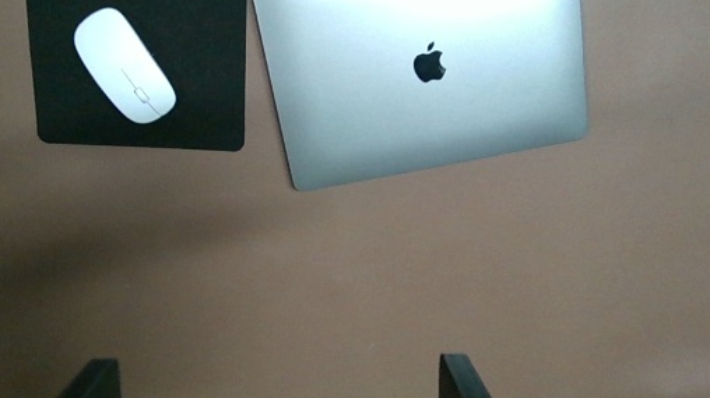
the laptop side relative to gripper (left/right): right
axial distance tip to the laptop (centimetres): 37.1
